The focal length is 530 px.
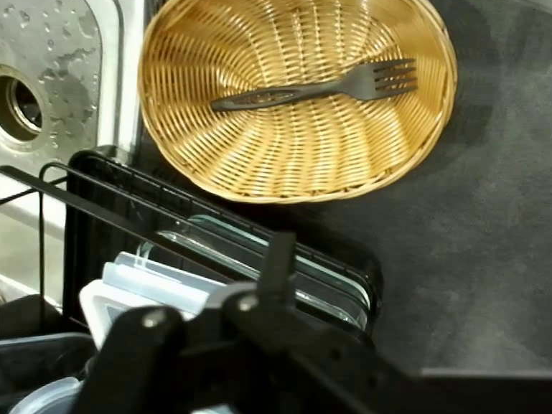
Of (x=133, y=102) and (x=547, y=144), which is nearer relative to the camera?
(x=547, y=144)

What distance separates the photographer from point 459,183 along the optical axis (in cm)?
37.3

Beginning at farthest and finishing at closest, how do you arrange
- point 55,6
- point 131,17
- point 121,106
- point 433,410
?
point 55,6, point 121,106, point 131,17, point 433,410

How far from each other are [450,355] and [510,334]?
5.6 centimetres

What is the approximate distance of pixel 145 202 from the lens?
1.411 feet

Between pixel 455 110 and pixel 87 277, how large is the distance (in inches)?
14.51

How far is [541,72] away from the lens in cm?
32.0

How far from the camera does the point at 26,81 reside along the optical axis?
69.1 centimetres

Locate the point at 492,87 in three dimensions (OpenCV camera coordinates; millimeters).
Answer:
(145, -81, 337)

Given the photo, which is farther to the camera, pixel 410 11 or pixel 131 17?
pixel 131 17

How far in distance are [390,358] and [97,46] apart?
0.37 meters

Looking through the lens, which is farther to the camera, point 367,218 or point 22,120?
point 22,120

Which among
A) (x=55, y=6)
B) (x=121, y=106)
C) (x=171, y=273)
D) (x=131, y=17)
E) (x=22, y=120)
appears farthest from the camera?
(x=22, y=120)

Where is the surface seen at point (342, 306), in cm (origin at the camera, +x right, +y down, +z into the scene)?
(4.9, 7.4, 38.9)

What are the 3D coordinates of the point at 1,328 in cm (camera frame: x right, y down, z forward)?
(-24.7, 11.1, 51.7)

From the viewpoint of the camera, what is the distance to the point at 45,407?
45.1cm

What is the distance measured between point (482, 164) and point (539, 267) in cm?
9.2

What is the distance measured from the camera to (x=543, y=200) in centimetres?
35.2

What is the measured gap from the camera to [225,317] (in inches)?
4.42

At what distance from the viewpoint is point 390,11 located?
323 mm

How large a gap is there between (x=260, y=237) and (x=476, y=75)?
7.80 inches

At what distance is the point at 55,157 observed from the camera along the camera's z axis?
72.1cm

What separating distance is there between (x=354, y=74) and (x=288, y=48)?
5.7cm
